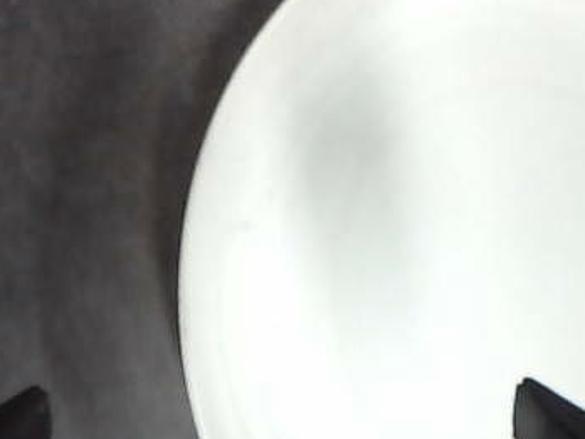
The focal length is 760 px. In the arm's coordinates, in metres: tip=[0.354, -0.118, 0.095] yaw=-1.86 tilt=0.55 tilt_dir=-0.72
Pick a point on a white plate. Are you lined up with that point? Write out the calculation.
White plate: pixel (505, 152)
Spot straight below the gripper: (232, 382)
Gap right in the image ~ 0.078 m
Gap up in the image ~ 0.061 m
Image right, in the arm's axes = (cos(yaw), sin(yaw)) = (cos(-1.86), sin(-1.86)) = (-0.285, -0.958)
Image up, in the arm's axes = (-sin(yaw), cos(yaw)) = (0.958, -0.285)
Move = gap right * image right + gap up * image up = 0.078 * (-0.285, -0.958) + 0.061 * (0.958, -0.285) = (0.036, -0.092) m
New position = tip + move = (0.354, -0.118) + (0.036, -0.092) = (0.390, -0.210) m
Distance to move = sqrt(0.036**2 + (-0.092)**2) = 0.099 m
Lined up (within 0.02 m)? 0.099 >= 0.02, so no
